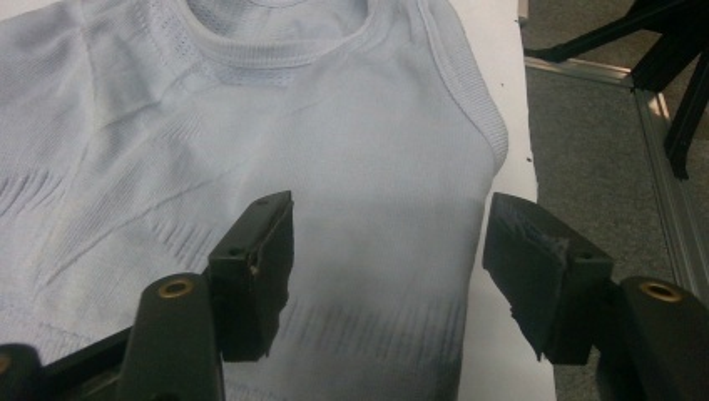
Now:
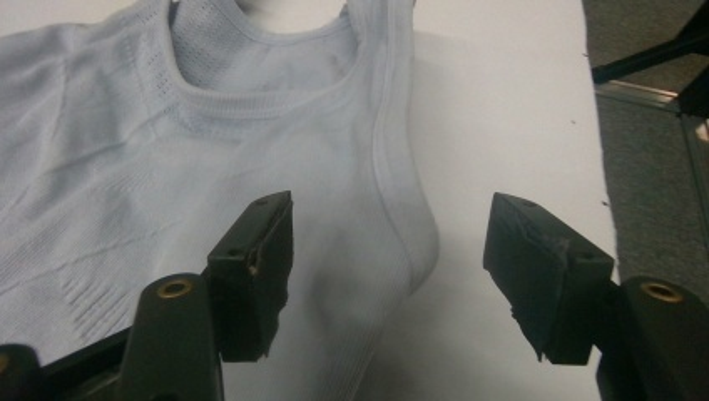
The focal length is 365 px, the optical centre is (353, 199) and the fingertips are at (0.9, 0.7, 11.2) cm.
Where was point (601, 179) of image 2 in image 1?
[527, 139]
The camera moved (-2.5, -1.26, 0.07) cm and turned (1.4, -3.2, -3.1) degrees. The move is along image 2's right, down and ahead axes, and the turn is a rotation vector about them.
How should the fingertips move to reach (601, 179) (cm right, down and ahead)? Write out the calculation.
In image 1: (527, 139)
Lens distortion: small
With the camera's turn undone = (527, 139) rotated by (-1.4, 3.2, 3.1) degrees = (555, 157)
Shift in x = 555 - 601 = -46 px
Pixels from centre = 555 - 353 = 202 px
Depth = (focal length * move right - pixels from centre * move ahead) / shift = (365 * (-2.5) - 202 * 0.07) / (-46) = (-912.5 - 14.14) / (-46) = -926.64 / (-46) = 20.1 cm
Right of the camera = (x - centre x) * depth / focal length = (601 - 353) * 20.1 / 365 = 13.7 cm
Down from the camera = (y - centre y) * depth / focal length = (179 - 199) * 20.1 / 365 = -1.1 cm
Offset = (right, down, depth) - fingertips = (13.7, -1.1, 20.1) - (0.9, 0.7, 11.2) = (12.8, -1.8, 8.9) cm
Between the fingers? no
